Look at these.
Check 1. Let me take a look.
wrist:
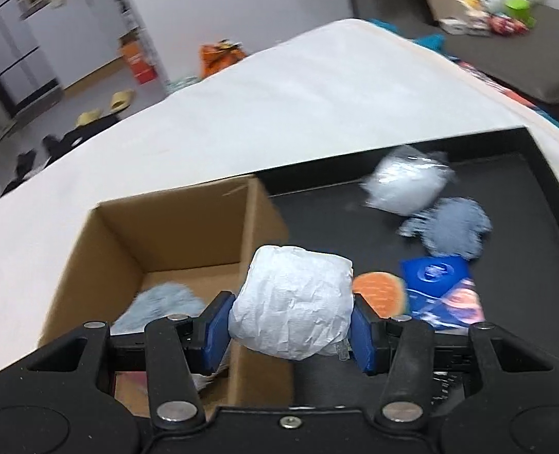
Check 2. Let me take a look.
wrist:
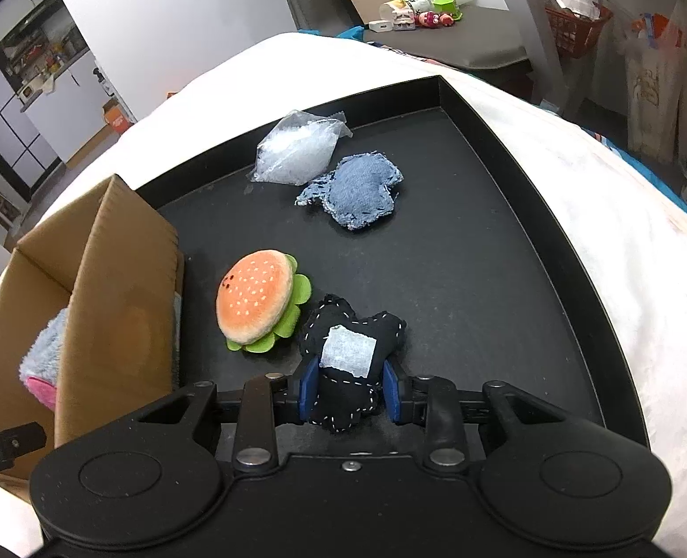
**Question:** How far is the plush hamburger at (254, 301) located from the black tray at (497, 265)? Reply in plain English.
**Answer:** 13.5 cm

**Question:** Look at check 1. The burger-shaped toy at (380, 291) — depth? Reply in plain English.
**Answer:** 24.6 cm or so.

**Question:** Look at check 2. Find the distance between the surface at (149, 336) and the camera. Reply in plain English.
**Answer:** The depth is 15.3 cm.

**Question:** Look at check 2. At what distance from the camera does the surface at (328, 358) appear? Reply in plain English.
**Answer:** About 13.2 cm from the camera.

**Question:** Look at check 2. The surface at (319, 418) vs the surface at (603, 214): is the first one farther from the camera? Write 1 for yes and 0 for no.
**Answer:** 0

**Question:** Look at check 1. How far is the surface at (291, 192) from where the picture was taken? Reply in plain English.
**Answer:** The depth is 36.8 cm.

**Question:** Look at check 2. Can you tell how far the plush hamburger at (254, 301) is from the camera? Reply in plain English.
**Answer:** The camera is 16.5 cm from the plush hamburger at (254, 301).

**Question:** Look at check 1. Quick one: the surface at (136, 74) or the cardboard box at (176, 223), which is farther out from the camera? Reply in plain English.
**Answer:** Looks like the surface at (136, 74).

